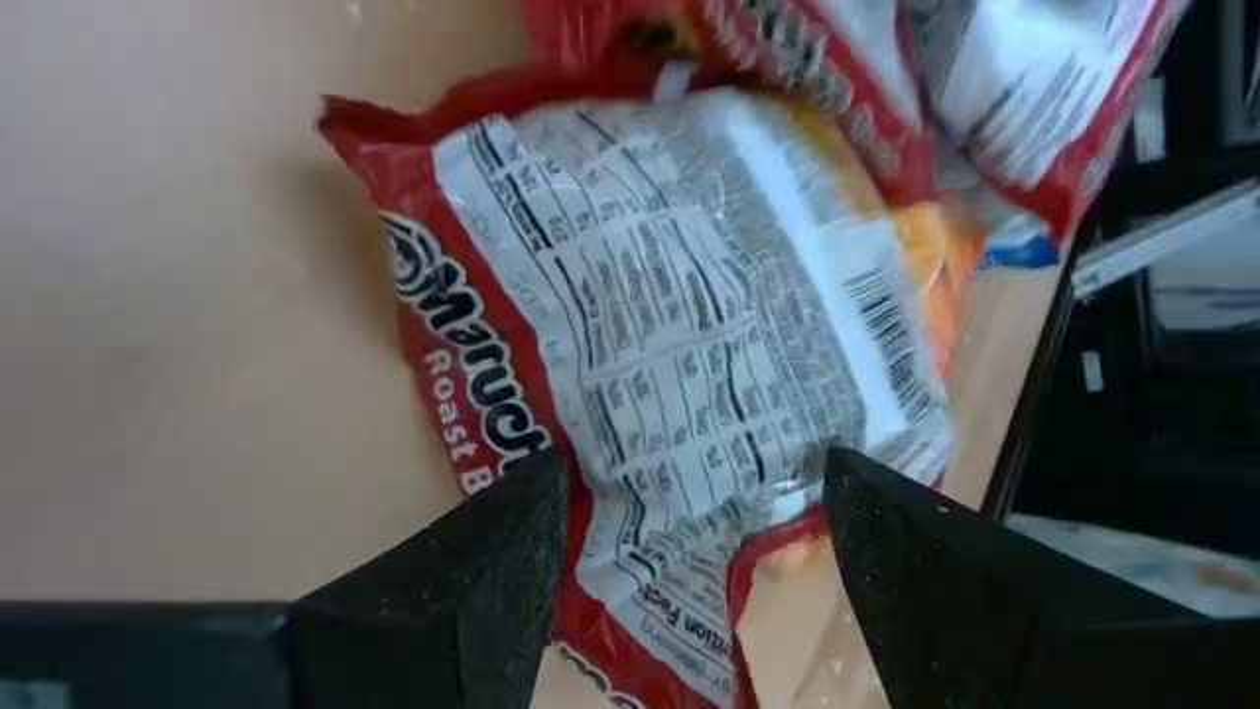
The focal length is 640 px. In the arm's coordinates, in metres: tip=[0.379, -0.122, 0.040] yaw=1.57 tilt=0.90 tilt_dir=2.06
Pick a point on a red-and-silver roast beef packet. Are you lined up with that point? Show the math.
Red-and-silver roast beef packet: pixel (670, 335)
Spot straight below the gripper: (694, 472)
Offset right in the image ≈ -0.012 m
Offset up in the image ≈ 0.023 m
Image right, in the arm's axes = (cos(yaw), sin(yaw)) = (cos(1.57), sin(1.57)) = (0.001, 1.000)
Image up, in the arm's axes = (-sin(yaw), cos(yaw)) = (-1.000, 0.001)
Move = offset right · image right + offset up · image up = -0.012 · (0.001, 1.000) + 0.023 · (-1.000, 0.001) = (-0.023, -0.012) m
Goal = tip + move = (0.379, -0.122) + (-0.023, -0.012) = (0.356, -0.134) m
Length of the move = √((-0.023)² + (-0.012)²) = 0.026 m
Lined up (within 0.02 m)? 0.026 ≥ 0.02, so no
